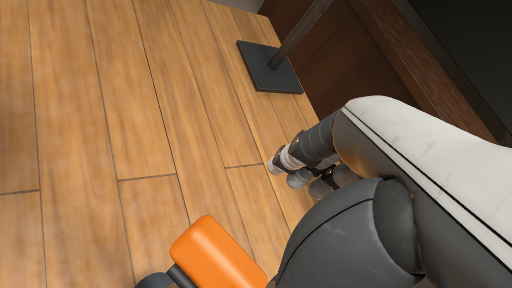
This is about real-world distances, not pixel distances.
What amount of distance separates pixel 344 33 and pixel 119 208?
1956 millimetres

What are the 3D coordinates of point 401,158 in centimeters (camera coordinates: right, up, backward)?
(5.0, -0.5, -10.1)

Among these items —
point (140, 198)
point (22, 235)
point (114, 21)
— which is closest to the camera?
point (22, 235)

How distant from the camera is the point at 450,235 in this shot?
74mm

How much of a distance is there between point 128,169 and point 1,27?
1.507 feet

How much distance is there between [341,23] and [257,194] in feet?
5.668

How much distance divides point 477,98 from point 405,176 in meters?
3.044

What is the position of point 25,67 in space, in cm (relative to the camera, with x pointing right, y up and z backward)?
(-53.6, 17.8, -67.9)

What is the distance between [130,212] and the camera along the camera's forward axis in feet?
2.085

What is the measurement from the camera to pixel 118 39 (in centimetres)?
86.3

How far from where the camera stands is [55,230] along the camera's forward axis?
551mm

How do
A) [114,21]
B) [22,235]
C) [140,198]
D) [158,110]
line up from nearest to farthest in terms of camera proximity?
1. [22,235]
2. [140,198]
3. [158,110]
4. [114,21]

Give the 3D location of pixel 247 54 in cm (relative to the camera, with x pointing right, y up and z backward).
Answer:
(-3.3, 34.5, -112.6)

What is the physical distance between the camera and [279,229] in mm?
814

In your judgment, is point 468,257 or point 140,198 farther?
point 140,198

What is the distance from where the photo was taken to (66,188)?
0.596 meters

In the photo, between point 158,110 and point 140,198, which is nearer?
point 140,198

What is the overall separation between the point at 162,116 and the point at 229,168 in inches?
9.24

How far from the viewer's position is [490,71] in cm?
216.1

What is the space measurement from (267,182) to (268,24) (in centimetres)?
83.8

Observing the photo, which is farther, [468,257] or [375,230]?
[375,230]

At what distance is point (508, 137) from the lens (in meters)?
2.339

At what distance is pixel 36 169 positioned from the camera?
0.586 meters
